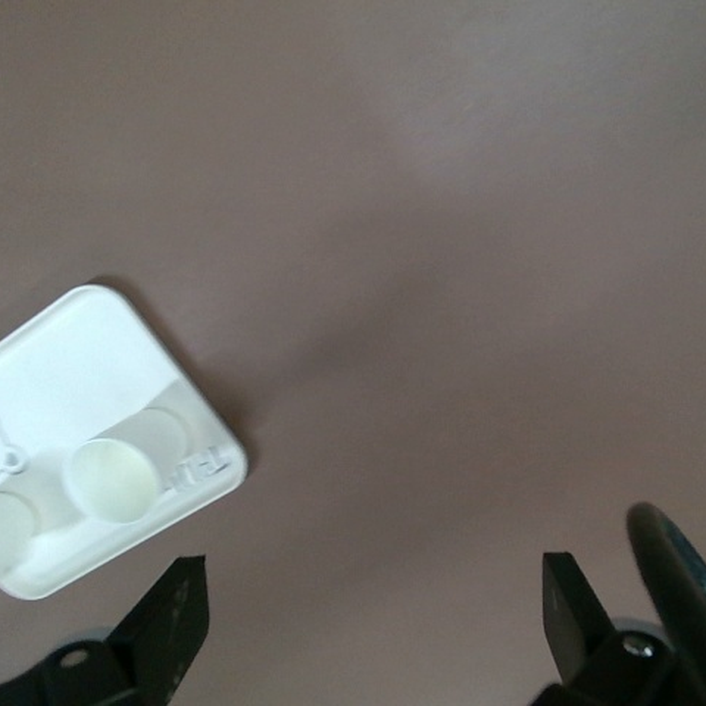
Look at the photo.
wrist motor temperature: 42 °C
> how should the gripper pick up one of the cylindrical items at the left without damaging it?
Close slowly around its sides with light force, in case the walls are thin.
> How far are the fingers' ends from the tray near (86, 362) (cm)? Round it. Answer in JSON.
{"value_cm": 43}
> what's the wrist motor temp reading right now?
The wrist motor temperature reads 42 °C.
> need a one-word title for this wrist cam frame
Tabletop
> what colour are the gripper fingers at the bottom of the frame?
The gripper fingers are black.
